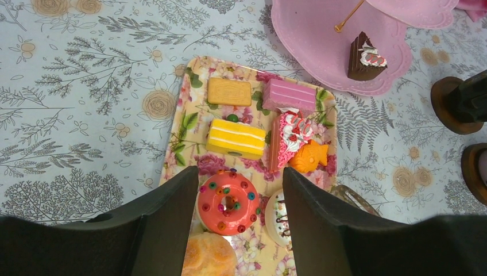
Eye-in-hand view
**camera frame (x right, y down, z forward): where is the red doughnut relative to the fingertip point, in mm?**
-15, 45, 112

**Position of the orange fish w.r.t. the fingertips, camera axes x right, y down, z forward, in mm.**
85, 1, 162

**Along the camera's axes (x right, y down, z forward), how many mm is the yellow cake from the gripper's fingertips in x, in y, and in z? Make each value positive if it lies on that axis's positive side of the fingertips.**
-7, -22, 130

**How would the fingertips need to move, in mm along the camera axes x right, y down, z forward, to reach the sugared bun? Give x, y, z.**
-31, 90, 83

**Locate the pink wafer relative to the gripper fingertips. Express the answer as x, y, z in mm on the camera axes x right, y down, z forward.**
59, -76, 166

